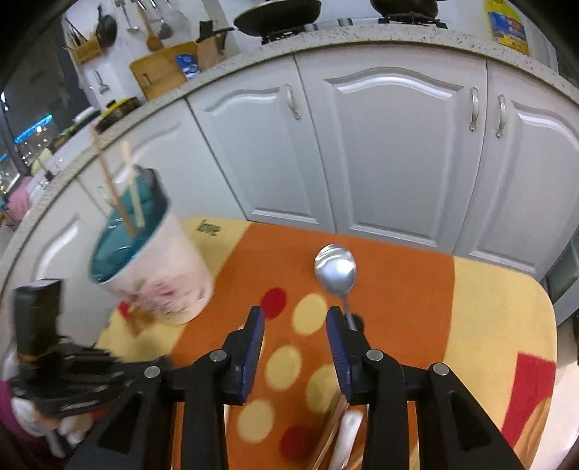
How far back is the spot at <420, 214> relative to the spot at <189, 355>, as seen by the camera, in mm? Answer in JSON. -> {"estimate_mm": 379}
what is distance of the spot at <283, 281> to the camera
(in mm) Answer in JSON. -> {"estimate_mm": 235}
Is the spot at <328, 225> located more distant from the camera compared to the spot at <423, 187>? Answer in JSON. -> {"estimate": true}
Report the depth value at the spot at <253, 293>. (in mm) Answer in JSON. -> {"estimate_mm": 235}
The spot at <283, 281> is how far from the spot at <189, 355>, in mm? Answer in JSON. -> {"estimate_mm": 131}
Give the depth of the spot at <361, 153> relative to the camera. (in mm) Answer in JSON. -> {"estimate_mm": 531}
